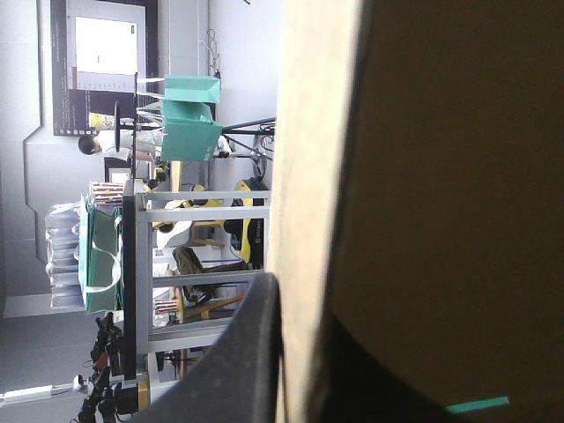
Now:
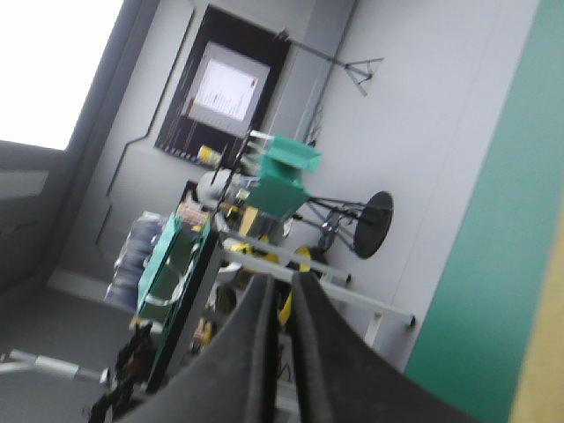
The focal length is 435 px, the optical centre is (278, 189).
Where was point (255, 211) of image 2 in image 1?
[178, 163]
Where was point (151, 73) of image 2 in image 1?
[16, 56]
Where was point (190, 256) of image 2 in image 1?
[116, 230]
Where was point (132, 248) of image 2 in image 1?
[57, 245]
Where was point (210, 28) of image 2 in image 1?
out of view
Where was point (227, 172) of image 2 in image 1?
[129, 132]
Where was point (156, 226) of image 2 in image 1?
[73, 214]
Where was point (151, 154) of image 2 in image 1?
[54, 144]
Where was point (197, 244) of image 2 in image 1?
[119, 216]
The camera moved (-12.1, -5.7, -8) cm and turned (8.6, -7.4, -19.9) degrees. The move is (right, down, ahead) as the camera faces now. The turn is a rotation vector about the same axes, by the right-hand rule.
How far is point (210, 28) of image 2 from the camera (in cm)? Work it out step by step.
In image 1: out of view, so can't triangulate
Depth by eye: about 603.8 cm
